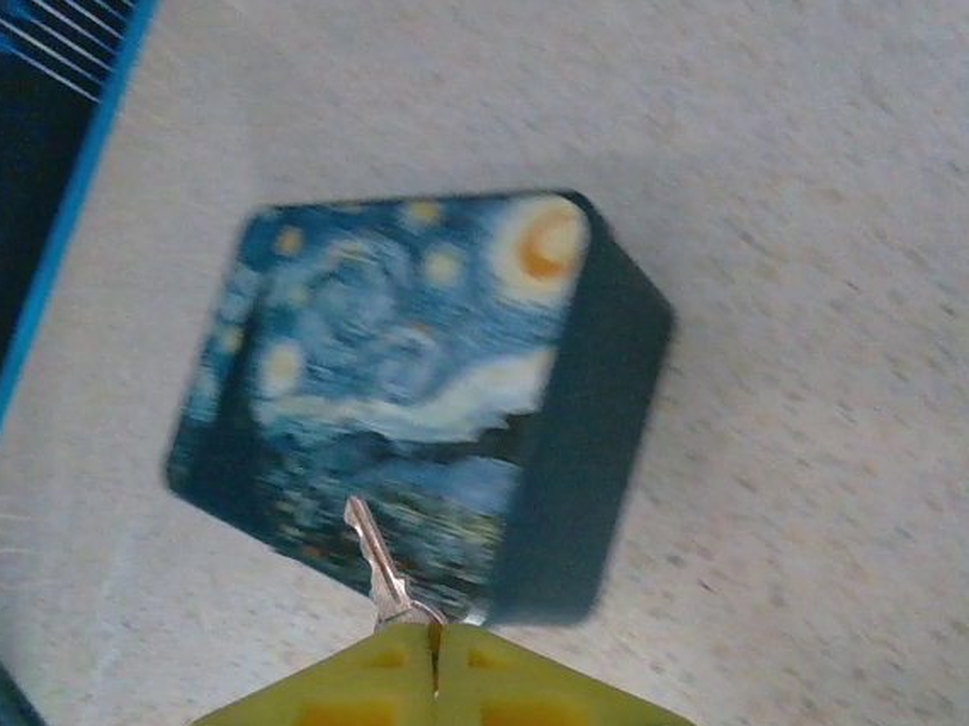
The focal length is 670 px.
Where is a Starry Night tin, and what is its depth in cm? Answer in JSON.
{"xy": [442, 359], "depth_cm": 20.1}
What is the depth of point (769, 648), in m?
0.195
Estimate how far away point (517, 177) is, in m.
0.302
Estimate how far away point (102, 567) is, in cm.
43.8
